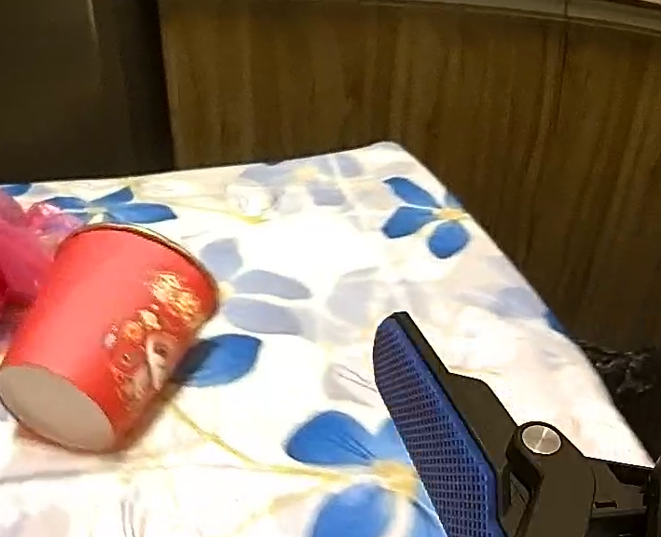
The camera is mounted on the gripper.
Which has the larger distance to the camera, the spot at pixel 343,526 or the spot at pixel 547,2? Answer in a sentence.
For the spot at pixel 343,526 versus the spot at pixel 547,2, the deeper object is the spot at pixel 547,2.

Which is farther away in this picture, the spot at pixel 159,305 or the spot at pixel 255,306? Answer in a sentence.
Out of the spot at pixel 159,305 and the spot at pixel 255,306, the one further from the camera is the spot at pixel 255,306.

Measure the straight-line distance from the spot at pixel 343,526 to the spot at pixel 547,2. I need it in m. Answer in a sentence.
The spot at pixel 547,2 lies at a distance from the spot at pixel 343,526 of about 0.694 m.

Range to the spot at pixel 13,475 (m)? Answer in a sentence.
The photo places the spot at pixel 13,475 at a depth of 0.186 m.

